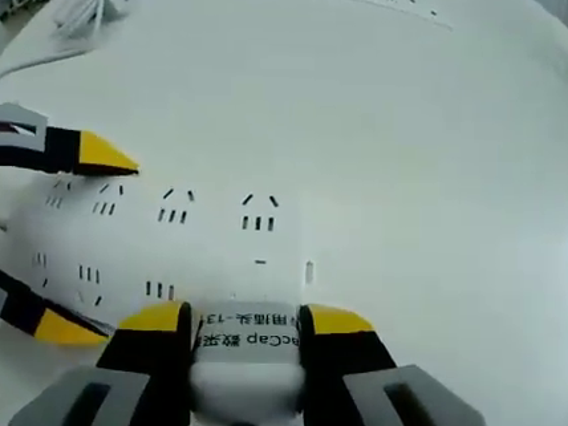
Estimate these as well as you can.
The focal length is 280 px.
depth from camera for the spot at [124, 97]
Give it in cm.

~19.7cm.

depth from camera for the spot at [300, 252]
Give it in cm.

~16.1cm.

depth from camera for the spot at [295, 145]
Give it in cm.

~18.4cm.

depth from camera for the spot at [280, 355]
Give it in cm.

~8.3cm.

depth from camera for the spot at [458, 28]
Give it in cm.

~24.9cm.

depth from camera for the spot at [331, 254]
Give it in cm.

~16.2cm.

